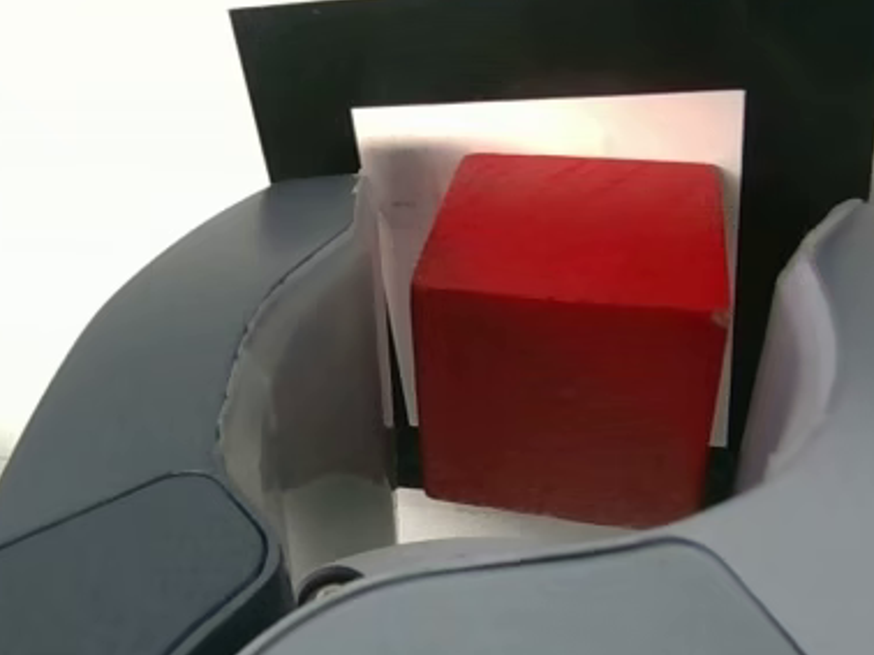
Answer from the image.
Input: Is the red cube small enough across to fit a 9 cm opening?
A. No
B. Yes
Output: B.
